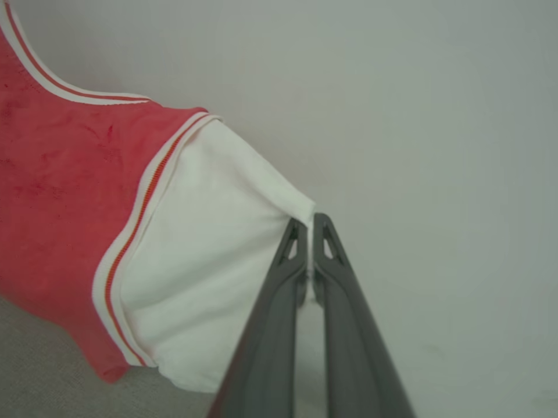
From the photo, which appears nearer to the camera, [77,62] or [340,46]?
[340,46]

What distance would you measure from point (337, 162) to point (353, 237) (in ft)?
0.29

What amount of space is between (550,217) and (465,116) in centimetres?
12.3

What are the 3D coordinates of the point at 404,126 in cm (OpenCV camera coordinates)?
(10.2, -6.7, 22.1)

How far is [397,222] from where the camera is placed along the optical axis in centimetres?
27.0

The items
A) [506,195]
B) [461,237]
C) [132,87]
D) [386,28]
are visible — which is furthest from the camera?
[132,87]

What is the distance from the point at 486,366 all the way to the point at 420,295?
0.503ft

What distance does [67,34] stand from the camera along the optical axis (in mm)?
274

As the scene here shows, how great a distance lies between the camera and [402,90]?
20.7cm

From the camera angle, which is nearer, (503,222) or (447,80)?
(447,80)

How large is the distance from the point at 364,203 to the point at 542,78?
163 mm

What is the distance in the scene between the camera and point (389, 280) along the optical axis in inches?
12.36

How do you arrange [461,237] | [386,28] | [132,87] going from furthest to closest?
1. [132,87]
2. [461,237]
3. [386,28]

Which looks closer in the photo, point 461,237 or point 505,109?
point 505,109

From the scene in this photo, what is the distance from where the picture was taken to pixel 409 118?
216 mm

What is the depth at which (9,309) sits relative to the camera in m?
0.26

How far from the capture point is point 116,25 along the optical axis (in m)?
0.25

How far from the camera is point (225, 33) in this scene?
0.748 feet

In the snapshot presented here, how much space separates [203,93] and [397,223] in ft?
0.72

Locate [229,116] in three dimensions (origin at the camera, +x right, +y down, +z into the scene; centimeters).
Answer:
(-4.5, -8.5, 26.6)

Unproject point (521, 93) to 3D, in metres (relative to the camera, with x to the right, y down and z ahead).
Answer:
(0.173, -0.083, 0.181)

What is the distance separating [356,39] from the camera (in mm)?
199

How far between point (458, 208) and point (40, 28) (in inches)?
16.95
